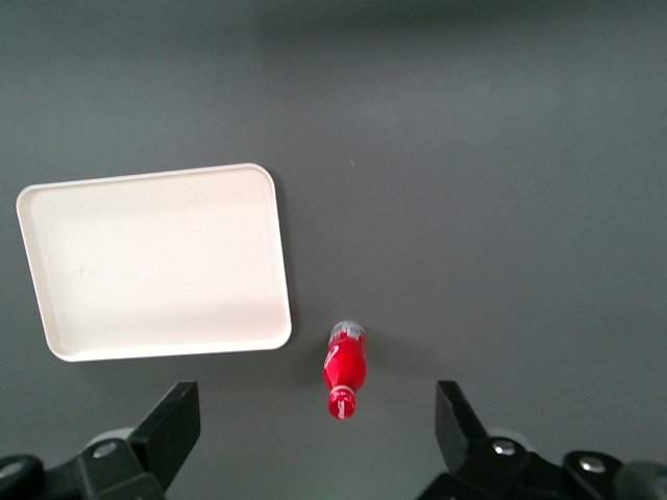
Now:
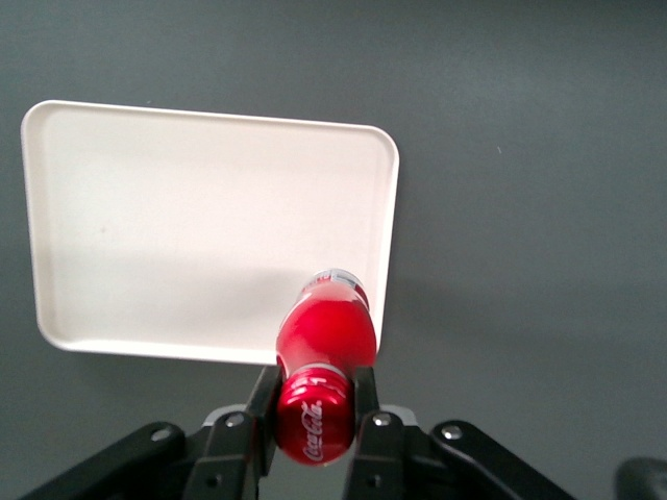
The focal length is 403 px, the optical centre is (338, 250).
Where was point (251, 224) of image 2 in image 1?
[181, 249]
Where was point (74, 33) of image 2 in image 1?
[40, 138]
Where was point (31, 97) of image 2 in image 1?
[19, 185]
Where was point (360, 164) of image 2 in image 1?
[249, 192]
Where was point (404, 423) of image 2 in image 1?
on the gripper
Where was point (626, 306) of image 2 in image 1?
[489, 269]
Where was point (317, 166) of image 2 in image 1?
[219, 199]
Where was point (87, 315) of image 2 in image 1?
[79, 334]
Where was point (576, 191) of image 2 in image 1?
[422, 183]
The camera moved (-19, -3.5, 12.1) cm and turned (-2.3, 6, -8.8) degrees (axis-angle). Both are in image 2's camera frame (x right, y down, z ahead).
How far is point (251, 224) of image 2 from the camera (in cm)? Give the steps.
Same point in image 1: (181, 249)
Lens distortion: small
Without the rotation = (181, 249) rotated by (2.3, -6, 8.8) degrees = (133, 204)
Disparity in x = 133 − 251 = -118 px
Pixels from centre = 133 − 338 = -205 px
Depth = (focal length × move right − pixels from centre × move ahead) ÷ disparity = (403 × (-19) − (-205) × 12.1) ÷ (-118) = (-7657 − (-2480.5)) ÷ (-118) = -5176.5 ÷ (-118) = 43.9 cm
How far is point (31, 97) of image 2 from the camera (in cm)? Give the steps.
Same point in image 1: (19, 185)
Lens distortion: small
Without the rotation = (19, 185) rotated by (2.3, -6, 8.8) degrees = (-43, 104)
Disparity in x = -43 − 31 = -74 px
Pixels from centre = -43 − 338 = -381 px
Depth = (focal length × move right − pixels from centre × move ahead) ÷ disparity = (403 × (-19) − (-381) × 12.1) ÷ (-74) = (-7657 − (-4610.1)) ÷ (-74) = -3046.9 ÷ (-74) = 41.2 cm
